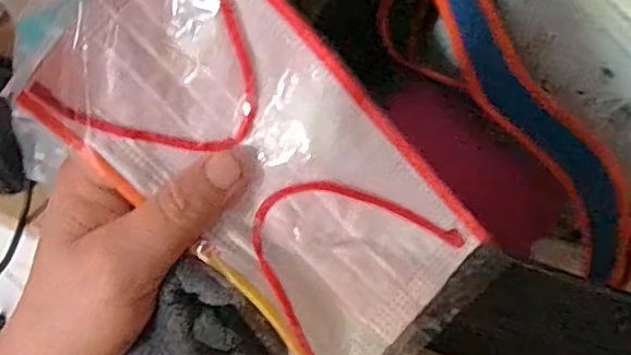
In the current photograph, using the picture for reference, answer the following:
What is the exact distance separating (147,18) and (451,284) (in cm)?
15.5

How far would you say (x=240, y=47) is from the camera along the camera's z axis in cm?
22.8

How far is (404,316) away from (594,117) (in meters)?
0.251

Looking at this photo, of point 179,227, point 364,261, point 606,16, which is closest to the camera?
point 179,227

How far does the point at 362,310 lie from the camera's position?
249mm

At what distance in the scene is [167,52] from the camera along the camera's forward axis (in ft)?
0.743

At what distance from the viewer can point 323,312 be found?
246 mm

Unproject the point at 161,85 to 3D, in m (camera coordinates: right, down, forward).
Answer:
(-0.058, -0.034, 0.231)

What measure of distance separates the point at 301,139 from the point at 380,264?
60 mm

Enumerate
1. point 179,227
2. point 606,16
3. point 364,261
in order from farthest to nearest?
point 606,16 → point 364,261 → point 179,227

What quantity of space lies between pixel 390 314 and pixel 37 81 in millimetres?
157

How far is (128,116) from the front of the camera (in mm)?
233

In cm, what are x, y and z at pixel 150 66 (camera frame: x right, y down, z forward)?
(-6.1, -4.1, 22.7)

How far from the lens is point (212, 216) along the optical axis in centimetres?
23.3

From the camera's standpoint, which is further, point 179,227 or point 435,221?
point 435,221

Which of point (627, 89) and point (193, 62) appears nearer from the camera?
point (193, 62)

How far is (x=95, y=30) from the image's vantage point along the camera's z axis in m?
0.215

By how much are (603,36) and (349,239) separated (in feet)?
0.861

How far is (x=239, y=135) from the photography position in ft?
0.789

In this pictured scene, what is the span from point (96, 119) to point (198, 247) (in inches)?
2.40

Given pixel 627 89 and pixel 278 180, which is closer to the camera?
pixel 278 180

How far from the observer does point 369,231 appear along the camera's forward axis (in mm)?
253

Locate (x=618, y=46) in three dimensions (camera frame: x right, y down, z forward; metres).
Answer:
(0.191, -0.083, 0.413)
